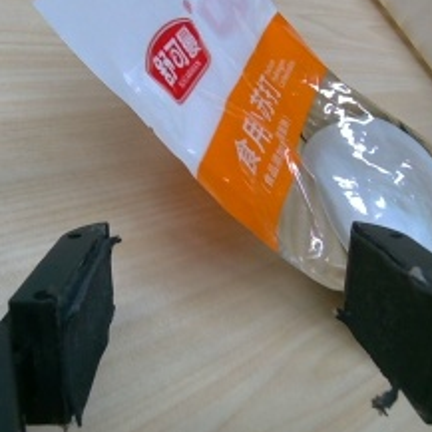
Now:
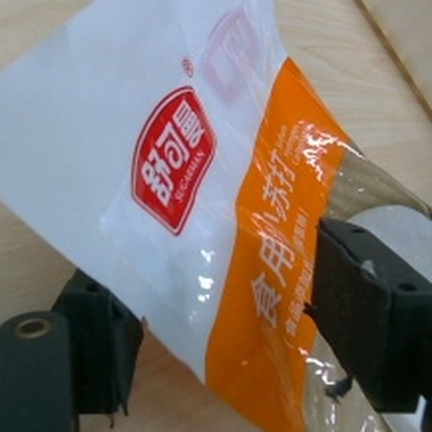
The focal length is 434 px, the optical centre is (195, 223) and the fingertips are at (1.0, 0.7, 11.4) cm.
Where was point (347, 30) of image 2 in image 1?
[346, 3]
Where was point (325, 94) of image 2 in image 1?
[318, 48]
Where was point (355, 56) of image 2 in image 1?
[353, 23]
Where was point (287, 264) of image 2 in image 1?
[266, 139]
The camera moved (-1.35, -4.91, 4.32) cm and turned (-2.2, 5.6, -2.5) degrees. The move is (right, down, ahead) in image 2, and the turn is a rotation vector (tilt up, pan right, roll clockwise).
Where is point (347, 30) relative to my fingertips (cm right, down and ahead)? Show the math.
In image 1: (346, 3)
Lens distortion: small
With the camera's turn undone = (346, 3) rotated by (2.2, -5.6, 2.5) degrees = (312, -6)
Disparity in y = -6 − 30 = -36 px
Pixels from centre = -6 − 223 = -229 px
Depth = (focal length × move down − pixels from centre × move ahead) / disparity = (434 × (-4.91) − (-229) × 4.32) / (-36) = (-2130.94 − (-989.28)) / (-36) = -1141.66 / (-36) = 31.7 cm
Right of the camera = (x − centre x) × depth / focal length = (347 − 195) × 31.7 / 434 = 11.1 cm
Down from the camera = (y − centre y) × depth / focal length = (30 − 223) × 31.7 / 434 = -14.1 cm
Offset = (right, down, depth) − fingertips = (11.1, -14.1, 31.7) − (1.0, 0.7, 11.4) = (10.1, -14.8, 20.3) cm
Between the fingers? no
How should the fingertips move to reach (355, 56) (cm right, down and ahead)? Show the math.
In image 1: (353, 23)
Lens distortion: small
With the camera's turn undone = (353, 23) rotated by (2.2, -5.6, 2.5) degrees = (318, 15)
Disparity in y = 15 − 56 = -41 px
Pixels from centre = 15 − 223 = -208 px
Depth = (focal length × move down − pixels from centre × move ahead) / disparity = (434 × (-4.91) − (-208) × 4.32) / (-41) = (-2130.94 − (-898.56)) / (-41) = -1232.38 / (-41) = 30.1 cm
Right of the camera ≈ 11.2 cm
Down from the camera ≈ -11.6 cm
Offset = (right, down, depth) − fingertips = (11.2, -11.6, 30.1) − (1.0, 0.7, 11.4) = (10.2, -12.3, 18.7) cm
Between the fingers? no
